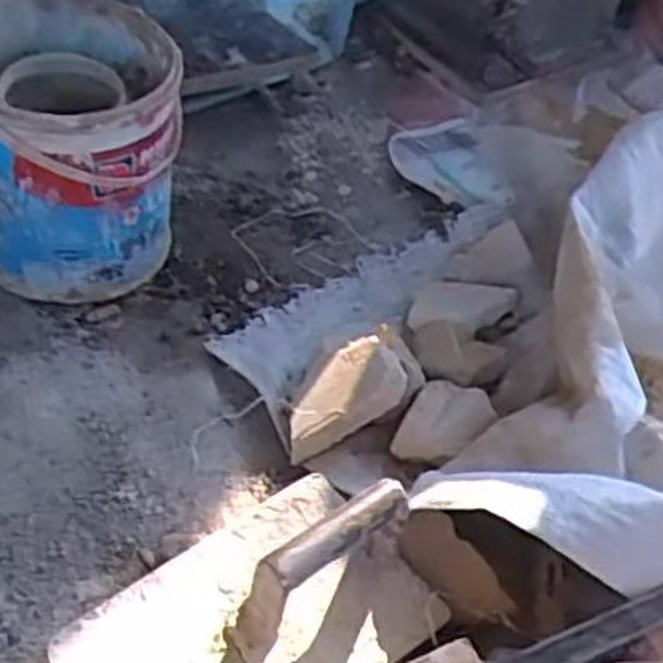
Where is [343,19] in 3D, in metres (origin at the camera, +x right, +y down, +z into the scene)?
(0.014, -0.370, 1.143)

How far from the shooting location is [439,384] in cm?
73.5

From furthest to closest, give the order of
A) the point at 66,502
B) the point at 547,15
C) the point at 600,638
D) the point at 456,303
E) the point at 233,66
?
the point at 547,15, the point at 233,66, the point at 456,303, the point at 66,502, the point at 600,638

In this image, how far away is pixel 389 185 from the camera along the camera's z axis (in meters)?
0.986

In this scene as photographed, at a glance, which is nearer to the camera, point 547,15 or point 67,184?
point 67,184

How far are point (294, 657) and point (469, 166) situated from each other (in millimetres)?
605

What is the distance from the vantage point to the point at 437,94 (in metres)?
1.089

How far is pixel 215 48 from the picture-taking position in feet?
3.157

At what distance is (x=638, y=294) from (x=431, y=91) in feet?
1.312

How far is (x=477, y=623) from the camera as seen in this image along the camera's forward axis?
616 mm

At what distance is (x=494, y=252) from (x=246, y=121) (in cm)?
31.6

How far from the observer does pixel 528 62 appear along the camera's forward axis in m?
1.133

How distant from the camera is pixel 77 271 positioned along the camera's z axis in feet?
2.534

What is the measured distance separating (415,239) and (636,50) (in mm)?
503

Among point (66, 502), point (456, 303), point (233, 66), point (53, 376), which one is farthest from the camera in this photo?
point (233, 66)

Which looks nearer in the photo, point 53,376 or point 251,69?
point 53,376

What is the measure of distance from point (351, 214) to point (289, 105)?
17.6 centimetres

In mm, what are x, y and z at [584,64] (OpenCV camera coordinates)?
(314, -331, 1199)

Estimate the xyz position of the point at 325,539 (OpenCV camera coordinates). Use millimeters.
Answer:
(-3, 125, 558)

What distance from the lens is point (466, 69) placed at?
112.1 centimetres

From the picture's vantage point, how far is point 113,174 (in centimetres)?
71.0

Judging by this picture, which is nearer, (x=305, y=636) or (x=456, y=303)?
(x=305, y=636)

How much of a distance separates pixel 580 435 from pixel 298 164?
0.461 metres
